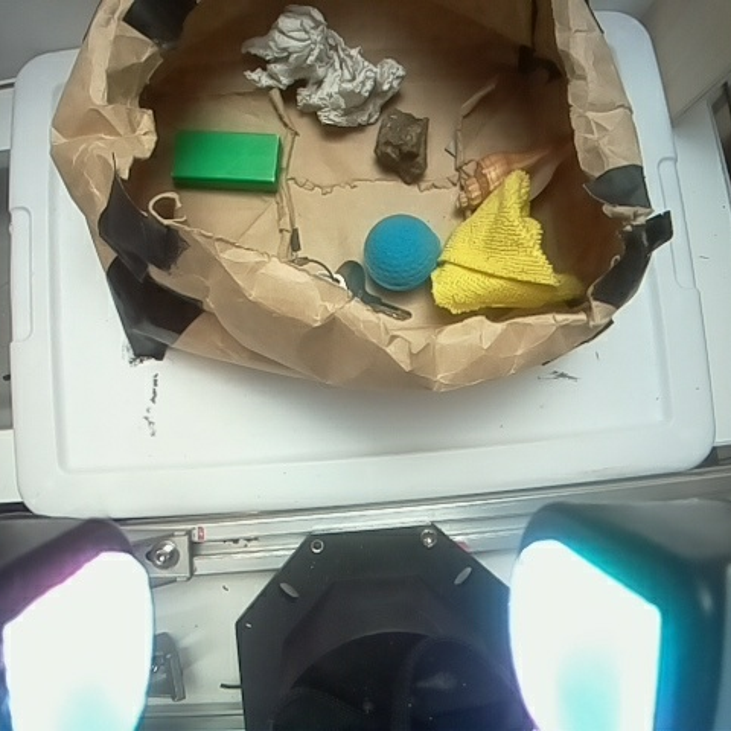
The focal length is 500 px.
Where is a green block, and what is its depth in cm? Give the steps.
Pixel: (227, 160)
Endpoints: (174, 158), (282, 163)
Size in the image = √((282 - 174)² + (163 - 158)²) = 108 px
True size ≈ 6.5 cm
Depth = focal length × true size / size in the image = 500 × 6.5 / 108 = 30.1 cm
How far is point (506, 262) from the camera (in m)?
0.25
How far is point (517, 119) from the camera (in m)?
0.29
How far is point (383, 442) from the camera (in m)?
0.29
